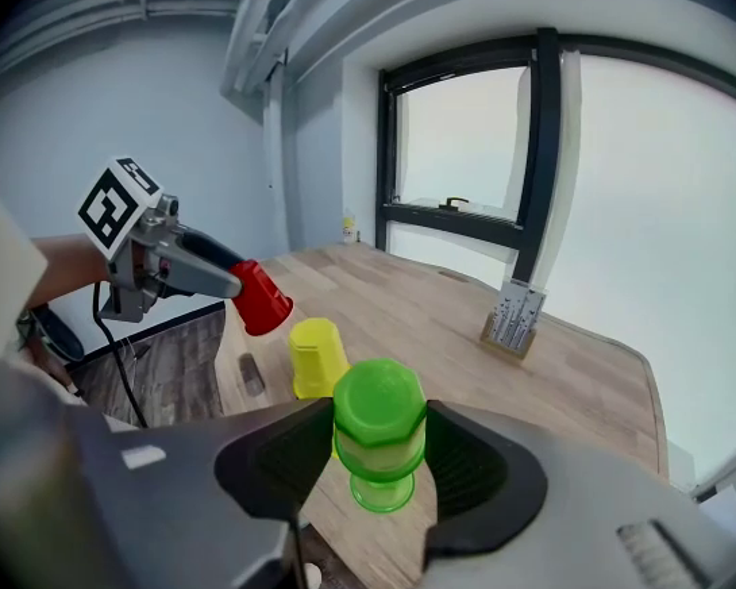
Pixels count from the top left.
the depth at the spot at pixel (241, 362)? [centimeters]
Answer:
Around 35.2 centimeters.
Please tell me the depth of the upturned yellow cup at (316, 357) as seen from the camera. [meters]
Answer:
Around 0.179 meters.
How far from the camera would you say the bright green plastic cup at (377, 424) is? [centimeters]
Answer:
I'd say 8.3 centimeters.
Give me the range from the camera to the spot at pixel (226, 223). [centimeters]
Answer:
Roughly 148.0 centimeters from the viewpoint.
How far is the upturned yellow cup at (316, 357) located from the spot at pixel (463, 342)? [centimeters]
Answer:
Close to 32.8 centimeters.
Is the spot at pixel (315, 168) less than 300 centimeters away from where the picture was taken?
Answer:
Yes
